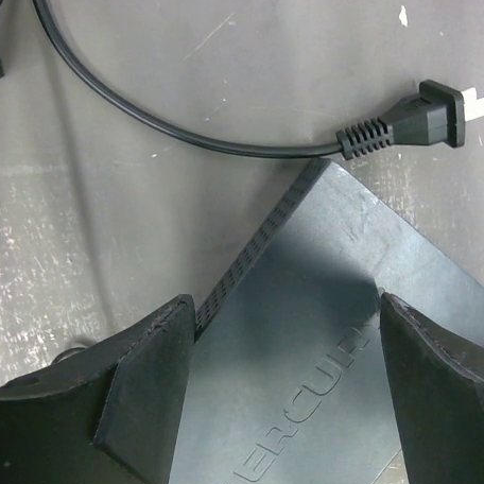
the plug left or right of hand	right
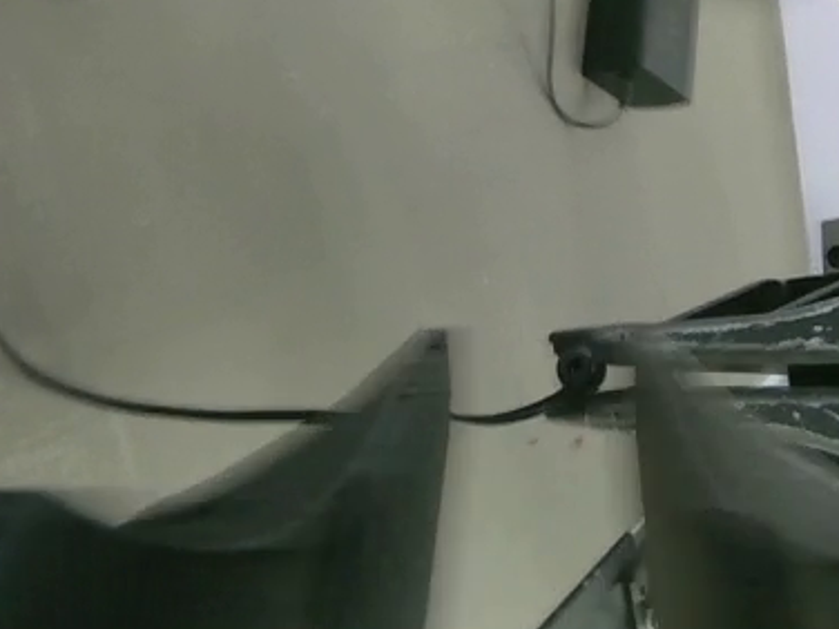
the black power brick left or right of hand	right
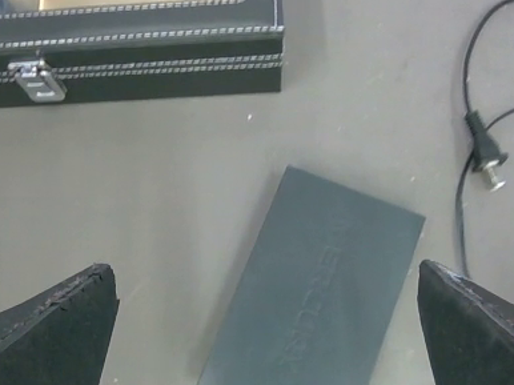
the dark grey switch box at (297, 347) left or right of hand	right
